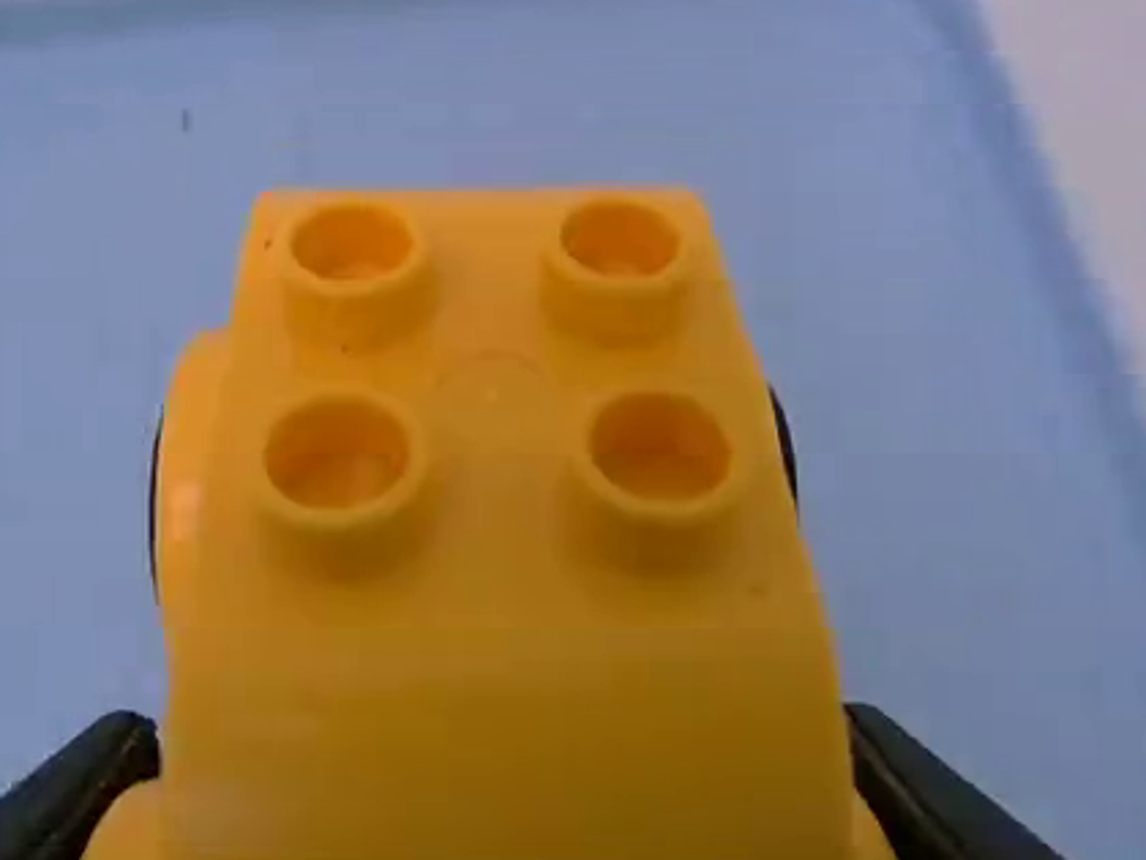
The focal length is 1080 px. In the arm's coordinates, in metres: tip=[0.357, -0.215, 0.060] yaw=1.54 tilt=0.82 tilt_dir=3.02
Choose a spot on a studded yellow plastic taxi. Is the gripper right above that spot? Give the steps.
Studded yellow plastic taxi: at (495, 804)
Going straight down, the gripper lands at: (502, 771)
Gap right in the image ≈ -0.003 m
Gap up in the image ≈ -0.002 m
Image right, in the arm's axes = (cos(yaw), sin(yaw)) = (cos(1.54), sin(1.54)) = (0.031, 1.000)
Image up, in the arm's axes = (-sin(yaw), cos(yaw)) = (-1.000, 0.031)
Move = gap right × image right + gap up × image up = -0.003 × (0.031, 1.000) + (-0.002) × (-1.000, 0.031) = (0.002, -0.003) m
Target = tip + move = (0.357, -0.215) + (0.002, -0.003) = (0.359, -0.218) m
Distance to move = √(0.002² + (-0.003)²) = 0.004 m
Lined up (within 0.02 m)? 0.004 < 0.02, so yes
